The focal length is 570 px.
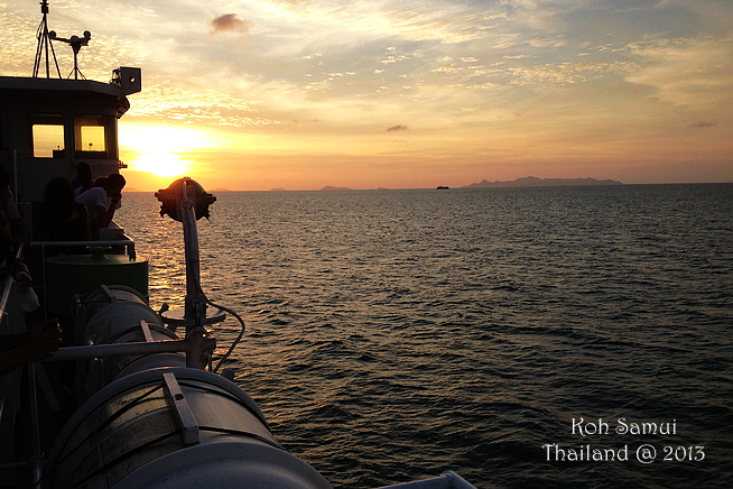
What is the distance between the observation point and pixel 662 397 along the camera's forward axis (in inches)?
637

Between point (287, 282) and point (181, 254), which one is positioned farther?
point (181, 254)

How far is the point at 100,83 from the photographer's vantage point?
14.8 metres

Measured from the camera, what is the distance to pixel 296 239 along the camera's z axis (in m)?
70.2

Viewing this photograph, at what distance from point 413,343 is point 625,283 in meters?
18.6

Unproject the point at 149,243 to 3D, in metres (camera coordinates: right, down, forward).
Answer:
(-25.75, -0.07, 68.00)

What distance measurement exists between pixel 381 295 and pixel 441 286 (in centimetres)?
456

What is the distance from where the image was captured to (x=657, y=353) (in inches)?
788

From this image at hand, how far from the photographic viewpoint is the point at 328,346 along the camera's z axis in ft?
70.3

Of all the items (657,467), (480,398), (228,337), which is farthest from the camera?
(228,337)

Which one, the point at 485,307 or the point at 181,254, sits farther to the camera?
the point at 181,254

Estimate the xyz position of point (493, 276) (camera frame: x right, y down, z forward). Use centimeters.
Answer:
(847, 213, 3816)

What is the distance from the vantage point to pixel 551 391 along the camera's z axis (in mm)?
16547

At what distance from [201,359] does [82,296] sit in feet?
17.7

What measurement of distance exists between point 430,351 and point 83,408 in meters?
16.9

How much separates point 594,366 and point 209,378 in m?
17.1

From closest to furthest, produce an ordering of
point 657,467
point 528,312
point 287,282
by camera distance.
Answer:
point 657,467, point 528,312, point 287,282

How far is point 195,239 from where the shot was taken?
5141 mm

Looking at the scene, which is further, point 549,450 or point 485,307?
point 485,307

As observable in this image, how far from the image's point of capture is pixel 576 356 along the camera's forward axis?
19.9 m

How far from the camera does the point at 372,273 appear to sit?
4050 cm

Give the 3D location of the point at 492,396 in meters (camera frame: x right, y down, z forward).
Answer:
(3.58, 4.32, 16.28)

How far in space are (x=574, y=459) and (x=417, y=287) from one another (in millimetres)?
21207
